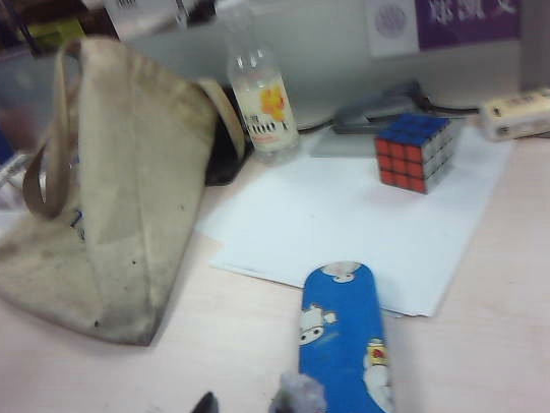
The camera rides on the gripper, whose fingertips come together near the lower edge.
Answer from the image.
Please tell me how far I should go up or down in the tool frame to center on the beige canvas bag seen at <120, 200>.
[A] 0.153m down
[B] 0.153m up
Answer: A
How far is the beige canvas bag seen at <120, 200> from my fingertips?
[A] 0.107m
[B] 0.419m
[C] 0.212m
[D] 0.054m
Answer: B
